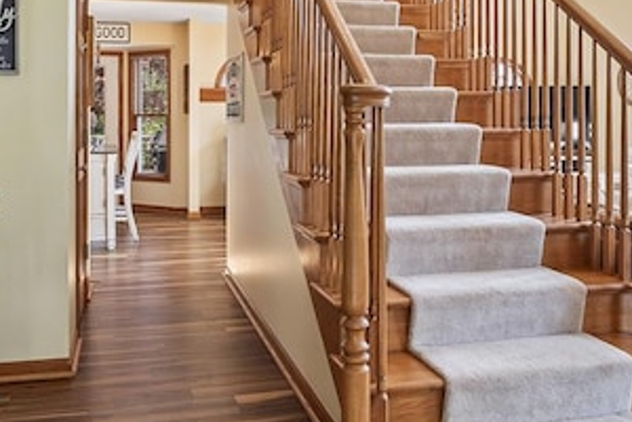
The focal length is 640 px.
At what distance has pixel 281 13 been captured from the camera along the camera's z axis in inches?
126

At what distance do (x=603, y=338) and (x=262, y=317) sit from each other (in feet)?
6.02

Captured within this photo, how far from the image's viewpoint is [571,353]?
2436 mm

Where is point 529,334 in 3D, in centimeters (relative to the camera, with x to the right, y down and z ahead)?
(81, 45, 260)

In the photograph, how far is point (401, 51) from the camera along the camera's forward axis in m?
3.87

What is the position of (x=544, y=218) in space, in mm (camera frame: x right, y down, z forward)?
(1052, 18, 3072)

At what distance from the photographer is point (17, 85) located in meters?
2.93

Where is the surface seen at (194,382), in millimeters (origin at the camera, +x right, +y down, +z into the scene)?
(-581, 794, 3163)

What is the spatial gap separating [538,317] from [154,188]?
22.4 feet

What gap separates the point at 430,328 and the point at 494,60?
1752 mm

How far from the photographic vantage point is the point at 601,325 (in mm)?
2716

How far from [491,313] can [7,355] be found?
2225 millimetres

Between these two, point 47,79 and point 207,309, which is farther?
point 207,309

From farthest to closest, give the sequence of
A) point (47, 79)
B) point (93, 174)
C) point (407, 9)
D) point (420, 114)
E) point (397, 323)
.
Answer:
point (93, 174) > point (407, 9) > point (420, 114) > point (47, 79) > point (397, 323)

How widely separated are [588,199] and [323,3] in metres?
1.54

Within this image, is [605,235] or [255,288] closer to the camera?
[605,235]

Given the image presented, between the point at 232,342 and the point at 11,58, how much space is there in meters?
1.90

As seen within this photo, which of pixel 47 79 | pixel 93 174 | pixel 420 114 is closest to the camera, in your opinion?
pixel 47 79

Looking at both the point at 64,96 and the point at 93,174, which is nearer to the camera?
the point at 64,96

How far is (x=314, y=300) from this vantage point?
8.58ft

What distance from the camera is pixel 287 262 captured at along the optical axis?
314 cm

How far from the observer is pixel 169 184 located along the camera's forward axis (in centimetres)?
854

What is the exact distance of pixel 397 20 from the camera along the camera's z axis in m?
4.07
